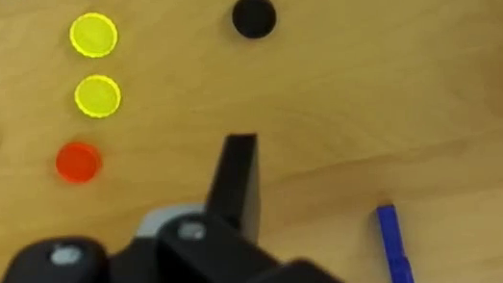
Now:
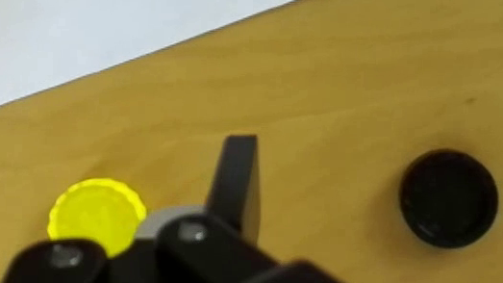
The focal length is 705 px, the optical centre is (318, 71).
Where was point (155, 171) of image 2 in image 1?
[117, 8]
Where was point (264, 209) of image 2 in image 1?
[170, 24]
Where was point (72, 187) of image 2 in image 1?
[78, 18]
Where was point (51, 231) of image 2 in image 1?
[70, 38]
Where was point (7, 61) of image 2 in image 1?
out of view
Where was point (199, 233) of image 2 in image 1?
on the gripper
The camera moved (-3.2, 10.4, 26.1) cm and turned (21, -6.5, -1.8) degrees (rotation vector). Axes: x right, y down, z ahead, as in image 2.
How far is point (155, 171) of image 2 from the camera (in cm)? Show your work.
In image 1: (117, 8)
Lens distortion: small
Corrected for the turn = (117, 8) rotated by (-21, 6.5, 1.8) degrees = (195, 265)
Parallax in y = 265 - 171 = 94 px
Pixels from centre = 265 - 71 = 194 px
Depth = (focal length × move down - pixels from centre × move ahead) / parallax = (705 × 10.4 - 194 × 26.1) / 94 = (7332 - 5063.4) / 94 = 2268.6 / 94 = 24.1 cm
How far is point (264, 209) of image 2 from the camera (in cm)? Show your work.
In image 1: (170, 24)
Lens distortion: small
Corrected for the turn = (170, 24) rotated by (-21, 6.5, 1.8) degrees = (246, 284)
Parallax in y = 284 - 209 = 75 px
Pixels from centre = 284 - 71 = 213 px
Depth = (focal length × move down - pixels from centre × move ahead) / parallax = (705 × 10.4 - 213 × 26.1) / 75 = (7332 - 5559.3) / 75 = 1772.7 / 75 = 23.6 cm
